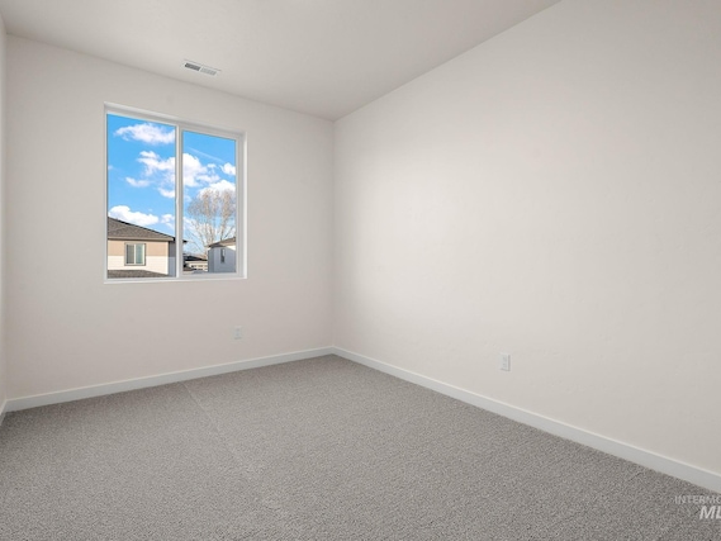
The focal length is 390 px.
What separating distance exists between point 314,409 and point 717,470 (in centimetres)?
233

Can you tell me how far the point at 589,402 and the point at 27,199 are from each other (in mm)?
4131

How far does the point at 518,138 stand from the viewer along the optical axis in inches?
108

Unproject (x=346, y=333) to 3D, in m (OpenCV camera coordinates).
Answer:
(-0.16, 0.72, 4.47)

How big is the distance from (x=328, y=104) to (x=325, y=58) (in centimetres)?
93

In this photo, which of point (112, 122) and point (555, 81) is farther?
point (112, 122)

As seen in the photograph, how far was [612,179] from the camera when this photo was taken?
7.41 feet

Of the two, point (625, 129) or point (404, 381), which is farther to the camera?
point (404, 381)

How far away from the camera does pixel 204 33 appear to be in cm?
281

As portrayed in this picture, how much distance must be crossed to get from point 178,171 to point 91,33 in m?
1.20

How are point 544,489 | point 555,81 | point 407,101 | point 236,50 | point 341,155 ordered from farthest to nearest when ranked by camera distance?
1. point 341,155
2. point 407,101
3. point 236,50
4. point 555,81
5. point 544,489

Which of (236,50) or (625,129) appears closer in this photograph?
(625,129)

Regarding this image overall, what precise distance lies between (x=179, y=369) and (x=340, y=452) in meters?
2.05

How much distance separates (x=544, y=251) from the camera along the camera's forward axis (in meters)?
2.61

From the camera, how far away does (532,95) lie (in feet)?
8.71

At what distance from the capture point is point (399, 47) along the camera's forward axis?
9.86ft

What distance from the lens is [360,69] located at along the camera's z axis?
335 centimetres

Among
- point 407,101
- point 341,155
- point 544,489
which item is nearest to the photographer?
point 544,489

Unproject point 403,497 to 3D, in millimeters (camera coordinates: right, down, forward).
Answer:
(203, 1071, 1848)

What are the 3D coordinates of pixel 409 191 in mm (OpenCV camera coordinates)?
(457, -727, 3622)

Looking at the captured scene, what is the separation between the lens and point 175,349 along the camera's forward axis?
3595 mm

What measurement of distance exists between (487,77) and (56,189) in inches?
134

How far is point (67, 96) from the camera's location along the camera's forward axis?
3045mm
